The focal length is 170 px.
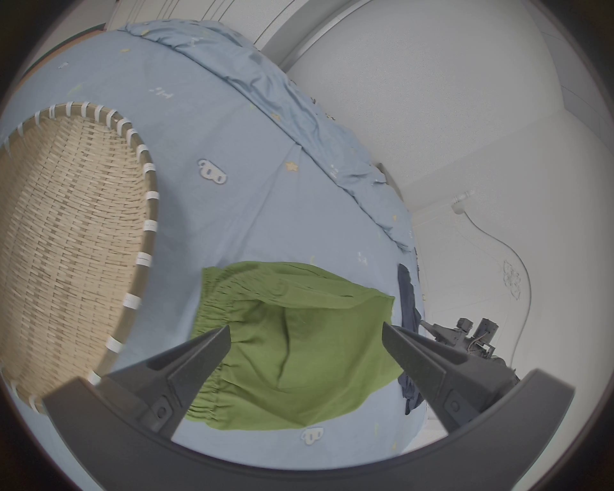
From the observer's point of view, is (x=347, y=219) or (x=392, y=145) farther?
(x=392, y=145)

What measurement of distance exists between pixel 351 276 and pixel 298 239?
170 mm

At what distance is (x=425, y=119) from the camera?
974mm

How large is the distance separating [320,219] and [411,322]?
0.556 m

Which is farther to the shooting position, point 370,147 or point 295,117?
point 370,147

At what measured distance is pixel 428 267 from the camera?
3.090ft

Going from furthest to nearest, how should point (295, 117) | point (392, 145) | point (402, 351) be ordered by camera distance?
point (392, 145), point (295, 117), point (402, 351)

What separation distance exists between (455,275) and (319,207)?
98.7cm

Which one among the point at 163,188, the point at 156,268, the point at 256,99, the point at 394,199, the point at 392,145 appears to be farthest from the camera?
the point at 392,145

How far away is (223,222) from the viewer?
20.7 centimetres

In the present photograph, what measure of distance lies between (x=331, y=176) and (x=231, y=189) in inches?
13.20

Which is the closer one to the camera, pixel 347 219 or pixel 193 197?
pixel 193 197

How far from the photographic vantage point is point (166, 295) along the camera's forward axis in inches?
5.25

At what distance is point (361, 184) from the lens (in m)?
0.543

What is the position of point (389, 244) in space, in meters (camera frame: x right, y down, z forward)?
(0.355, -0.005, 0.668)

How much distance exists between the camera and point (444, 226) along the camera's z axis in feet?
3.152

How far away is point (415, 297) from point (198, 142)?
1.022 metres

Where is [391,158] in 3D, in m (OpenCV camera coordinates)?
(0.790, -0.813, 1.331)

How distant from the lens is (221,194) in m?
0.217

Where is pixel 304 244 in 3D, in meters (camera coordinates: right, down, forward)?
(-0.004, -0.003, 0.304)

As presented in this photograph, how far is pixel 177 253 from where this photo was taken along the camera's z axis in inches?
6.07

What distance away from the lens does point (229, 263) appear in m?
0.196

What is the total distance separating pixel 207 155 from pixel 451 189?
5.405 ft
